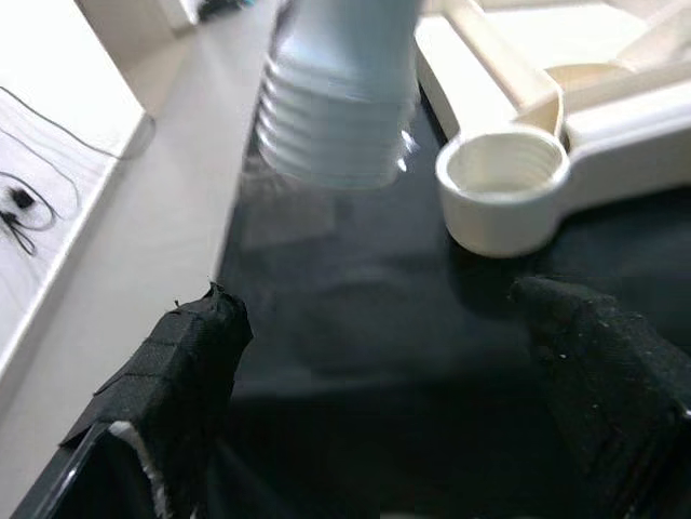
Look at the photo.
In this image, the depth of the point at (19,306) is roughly 133 cm.
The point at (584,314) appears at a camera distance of 8 cm.
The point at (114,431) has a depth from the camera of 6 cm.
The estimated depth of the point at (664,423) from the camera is 6 cm.
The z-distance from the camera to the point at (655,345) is 7 cm.
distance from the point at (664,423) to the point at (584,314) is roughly 2 cm
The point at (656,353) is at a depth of 7 cm.
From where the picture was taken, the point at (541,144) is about 23 cm away.
